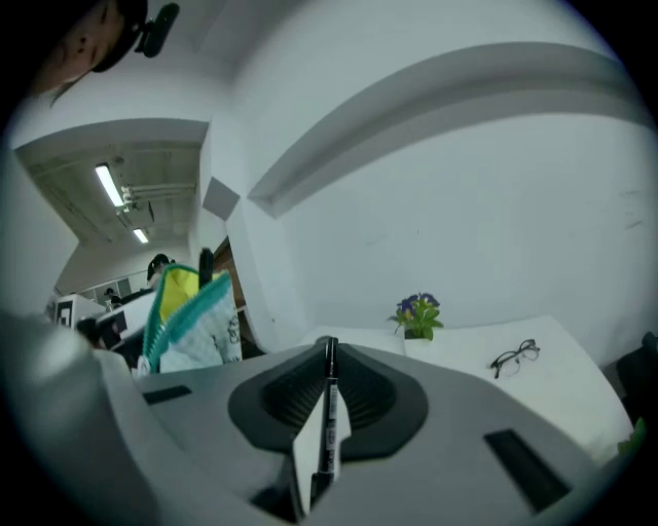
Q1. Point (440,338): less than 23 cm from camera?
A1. nope

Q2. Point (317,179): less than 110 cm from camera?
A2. yep

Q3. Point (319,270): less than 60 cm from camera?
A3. nope

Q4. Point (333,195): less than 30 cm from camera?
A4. nope

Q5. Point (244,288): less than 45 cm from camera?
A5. nope

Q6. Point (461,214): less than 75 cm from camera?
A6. yep

